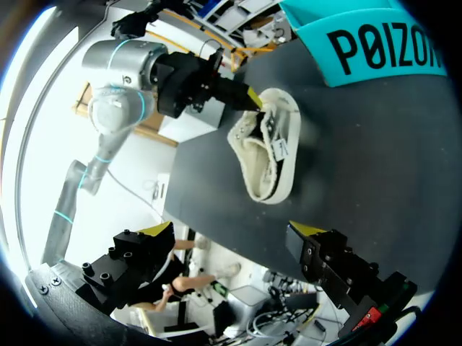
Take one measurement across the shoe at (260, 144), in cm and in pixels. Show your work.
Real size ≈ 13.3 cm
Opposite edges: (227, 140), (297, 149)
Apparent size = √((297 − 227)² + (149 − 140)²) = 71 px
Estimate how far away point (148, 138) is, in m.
1.42
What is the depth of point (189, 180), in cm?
60.4
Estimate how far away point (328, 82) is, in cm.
23.2
